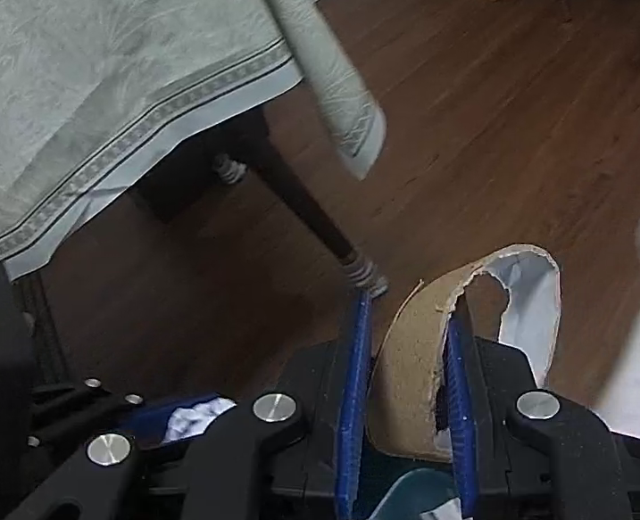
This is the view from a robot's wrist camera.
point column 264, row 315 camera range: 0.970 meters
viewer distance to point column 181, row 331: 1.021 meters
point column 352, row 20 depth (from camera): 1.681 meters
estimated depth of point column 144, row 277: 1.173 meters
